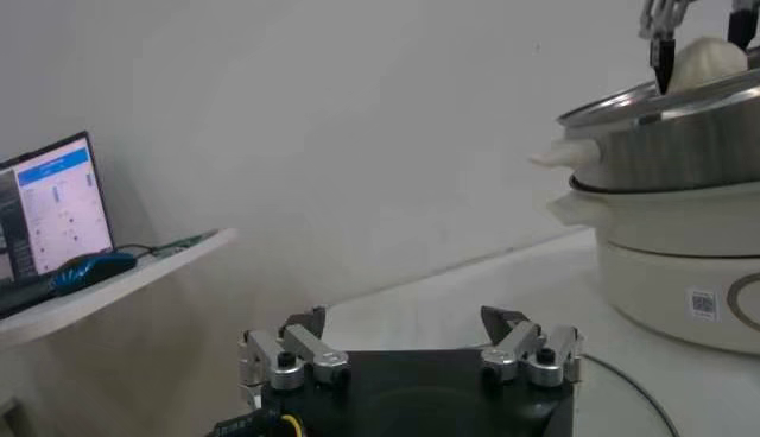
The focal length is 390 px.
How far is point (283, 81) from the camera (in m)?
0.70
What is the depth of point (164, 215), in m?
0.79
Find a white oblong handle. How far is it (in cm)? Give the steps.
Location: (571, 153)
Edges: (532, 156), (600, 153)
Size in pixels = sqrt((600 - 532)**2 + (156 - 153)**2) = 68 px
Physical size ~ 6.3 cm
Depth = focal length * physical size / size in pixels = 390 * 6.3 / 68 = 36.1 cm
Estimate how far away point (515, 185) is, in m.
0.69
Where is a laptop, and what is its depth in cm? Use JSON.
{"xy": [54, 219], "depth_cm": 73.2}
